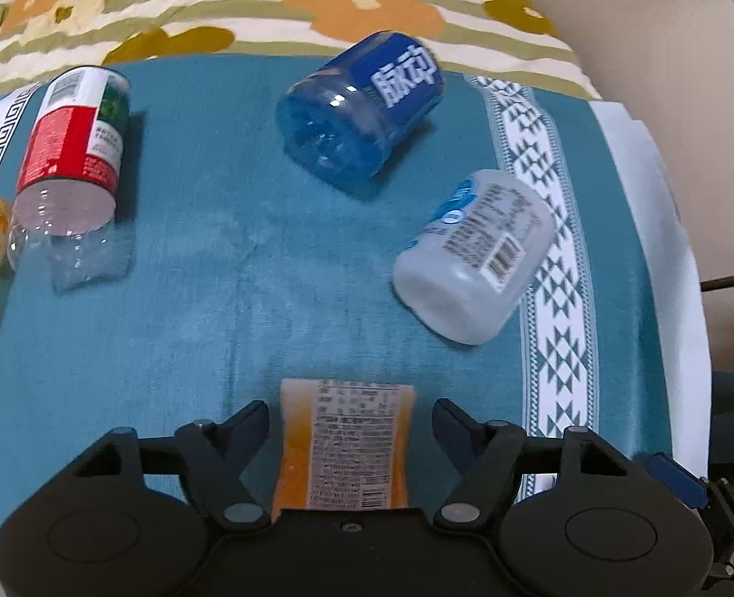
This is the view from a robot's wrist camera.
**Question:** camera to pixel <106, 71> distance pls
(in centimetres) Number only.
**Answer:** 14.1

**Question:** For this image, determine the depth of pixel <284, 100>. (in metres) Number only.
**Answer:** 0.160

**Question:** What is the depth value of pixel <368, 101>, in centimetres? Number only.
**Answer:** 15.4

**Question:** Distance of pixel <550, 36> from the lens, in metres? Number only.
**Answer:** 0.528

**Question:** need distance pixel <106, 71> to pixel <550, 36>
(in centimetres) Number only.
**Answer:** 75.9

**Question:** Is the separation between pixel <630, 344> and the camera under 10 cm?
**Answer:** no

